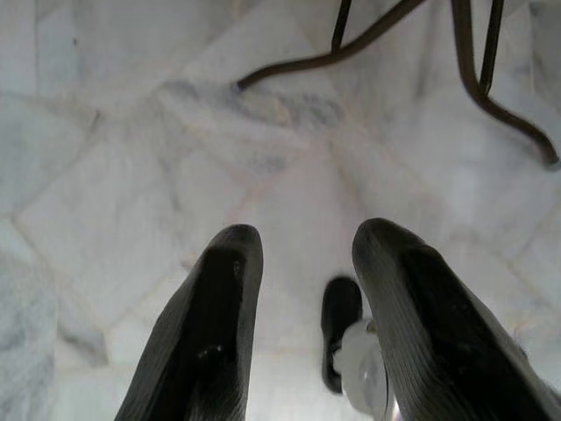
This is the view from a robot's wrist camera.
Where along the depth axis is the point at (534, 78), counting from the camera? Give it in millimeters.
758 millimeters
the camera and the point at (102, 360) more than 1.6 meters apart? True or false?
False
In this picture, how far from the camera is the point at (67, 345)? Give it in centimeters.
68.7 centimeters
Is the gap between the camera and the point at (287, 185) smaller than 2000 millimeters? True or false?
True
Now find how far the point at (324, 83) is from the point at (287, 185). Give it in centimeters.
23.8 centimeters
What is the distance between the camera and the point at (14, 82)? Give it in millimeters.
848 millimeters
